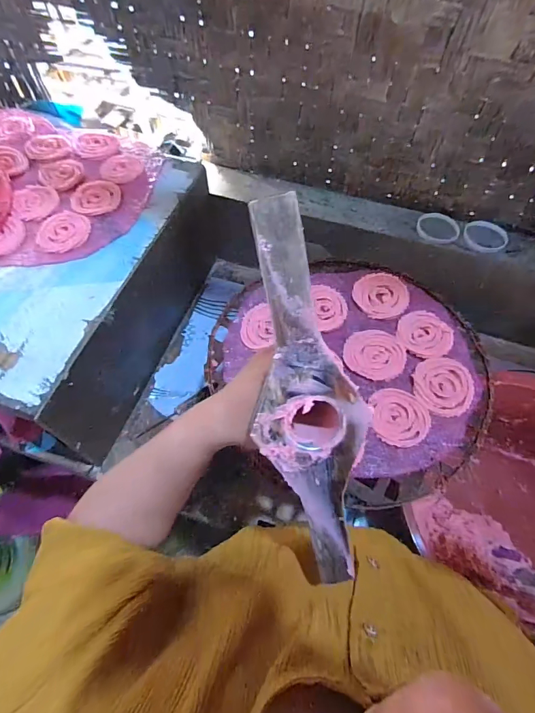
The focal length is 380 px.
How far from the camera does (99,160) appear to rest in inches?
27.51

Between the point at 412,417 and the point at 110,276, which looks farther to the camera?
the point at 110,276

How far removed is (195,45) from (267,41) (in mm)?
157

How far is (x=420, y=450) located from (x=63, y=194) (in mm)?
692

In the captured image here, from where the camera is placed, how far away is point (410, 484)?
45.2 cm

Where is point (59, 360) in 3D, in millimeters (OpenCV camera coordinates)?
(-274, 6, 502)

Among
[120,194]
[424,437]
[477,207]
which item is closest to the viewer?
[424,437]

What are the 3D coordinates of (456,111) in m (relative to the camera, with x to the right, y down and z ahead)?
(0.333, -0.432, 0.670)

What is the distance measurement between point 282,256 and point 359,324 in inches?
14.87

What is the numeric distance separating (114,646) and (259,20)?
861mm

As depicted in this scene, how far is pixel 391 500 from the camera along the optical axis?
44.5cm

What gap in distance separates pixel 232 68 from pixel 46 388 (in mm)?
688

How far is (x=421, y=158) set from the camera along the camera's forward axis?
0.77m

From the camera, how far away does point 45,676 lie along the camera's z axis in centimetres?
20.4

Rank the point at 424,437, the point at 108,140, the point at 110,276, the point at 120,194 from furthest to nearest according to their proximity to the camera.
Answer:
1. the point at 108,140
2. the point at 120,194
3. the point at 110,276
4. the point at 424,437

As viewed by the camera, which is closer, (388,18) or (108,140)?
(388,18)

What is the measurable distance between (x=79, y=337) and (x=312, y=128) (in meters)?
0.63

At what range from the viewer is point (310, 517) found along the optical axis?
0.27 meters

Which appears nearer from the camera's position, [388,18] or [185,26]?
[388,18]

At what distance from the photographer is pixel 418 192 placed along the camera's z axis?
0.83m

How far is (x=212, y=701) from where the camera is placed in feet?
0.64

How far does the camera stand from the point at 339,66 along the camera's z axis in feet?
2.19

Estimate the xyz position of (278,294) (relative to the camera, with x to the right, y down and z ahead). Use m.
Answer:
(0.006, -0.035, 0.218)
